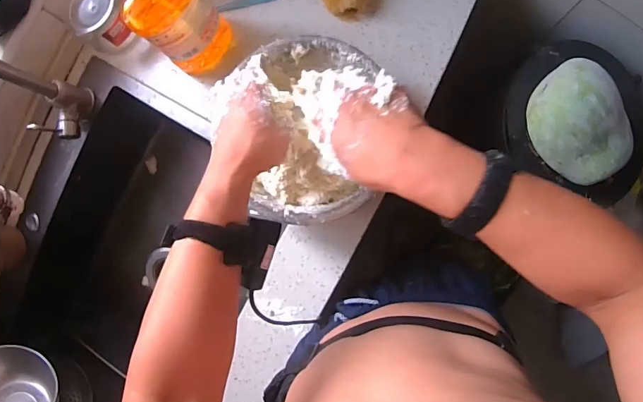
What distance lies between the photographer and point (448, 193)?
11.83 inches

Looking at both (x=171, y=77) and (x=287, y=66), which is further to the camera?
(x=171, y=77)

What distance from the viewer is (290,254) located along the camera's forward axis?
24.23 inches

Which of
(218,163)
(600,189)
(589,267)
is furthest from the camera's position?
(600,189)

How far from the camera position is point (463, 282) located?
58.5cm

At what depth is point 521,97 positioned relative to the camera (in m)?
0.61

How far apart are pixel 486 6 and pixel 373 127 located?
23.06 inches

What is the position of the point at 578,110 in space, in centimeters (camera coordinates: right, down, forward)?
(33.8, -10.7, 48.6)

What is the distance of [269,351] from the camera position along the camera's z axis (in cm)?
61.3

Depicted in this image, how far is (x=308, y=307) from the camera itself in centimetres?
61.4

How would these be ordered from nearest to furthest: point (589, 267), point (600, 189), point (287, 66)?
1. point (589, 267)
2. point (287, 66)
3. point (600, 189)

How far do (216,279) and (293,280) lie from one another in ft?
0.96

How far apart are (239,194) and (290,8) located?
394 millimetres

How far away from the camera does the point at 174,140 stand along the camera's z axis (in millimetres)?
843

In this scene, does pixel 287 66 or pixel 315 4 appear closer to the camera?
pixel 287 66

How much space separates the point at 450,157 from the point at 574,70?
0.34 meters

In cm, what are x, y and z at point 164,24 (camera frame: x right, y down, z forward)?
(-19.7, -21.4, 47.9)

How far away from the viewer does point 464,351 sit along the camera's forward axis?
0.38m

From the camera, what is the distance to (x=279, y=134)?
401mm

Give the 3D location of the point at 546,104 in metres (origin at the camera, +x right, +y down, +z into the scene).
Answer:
(0.306, -0.121, 0.516)

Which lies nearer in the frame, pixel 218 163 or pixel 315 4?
pixel 218 163

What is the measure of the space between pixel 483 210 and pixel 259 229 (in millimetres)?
198

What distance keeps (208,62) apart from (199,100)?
61mm
